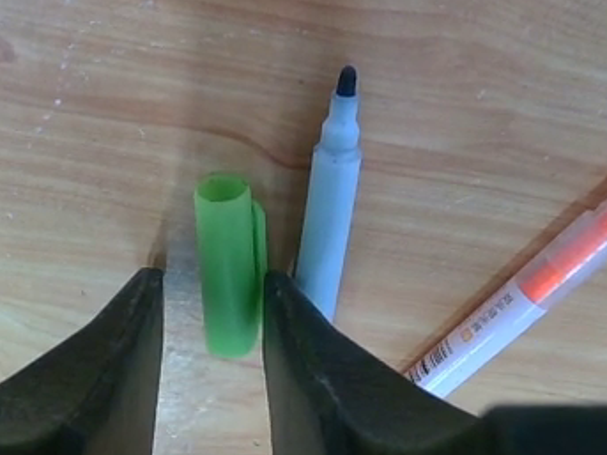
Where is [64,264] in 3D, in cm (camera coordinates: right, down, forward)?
(-5.2, 0.8, 14.5)

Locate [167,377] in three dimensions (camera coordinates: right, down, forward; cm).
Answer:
(-3.4, 3.7, 17.0)

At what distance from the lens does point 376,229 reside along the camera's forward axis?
149 millimetres

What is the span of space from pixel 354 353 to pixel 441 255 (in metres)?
0.061

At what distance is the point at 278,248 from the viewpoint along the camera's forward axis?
149 millimetres

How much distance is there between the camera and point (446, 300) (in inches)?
6.48

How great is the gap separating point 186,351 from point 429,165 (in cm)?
7.2

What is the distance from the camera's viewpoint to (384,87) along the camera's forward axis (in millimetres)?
129

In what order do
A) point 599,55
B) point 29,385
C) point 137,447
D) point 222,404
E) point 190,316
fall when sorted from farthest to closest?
point 222,404 > point 190,316 > point 599,55 > point 137,447 > point 29,385

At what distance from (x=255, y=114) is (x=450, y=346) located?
0.075 metres

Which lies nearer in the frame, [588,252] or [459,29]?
[459,29]

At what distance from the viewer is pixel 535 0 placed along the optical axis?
12.3 centimetres

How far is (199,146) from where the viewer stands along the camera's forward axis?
0.430ft

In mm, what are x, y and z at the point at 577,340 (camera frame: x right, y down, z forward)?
(66, 27, 178)

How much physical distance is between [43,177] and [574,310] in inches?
4.93

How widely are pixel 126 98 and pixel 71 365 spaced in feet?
0.176

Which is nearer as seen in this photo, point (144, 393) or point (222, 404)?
point (144, 393)

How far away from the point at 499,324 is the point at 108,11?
0.349 ft

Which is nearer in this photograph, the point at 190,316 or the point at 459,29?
the point at 459,29

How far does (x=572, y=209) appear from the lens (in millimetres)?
153

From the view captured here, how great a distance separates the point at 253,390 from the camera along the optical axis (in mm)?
176

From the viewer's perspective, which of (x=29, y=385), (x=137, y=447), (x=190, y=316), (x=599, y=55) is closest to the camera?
(x=29, y=385)

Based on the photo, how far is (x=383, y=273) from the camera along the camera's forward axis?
6.19 inches
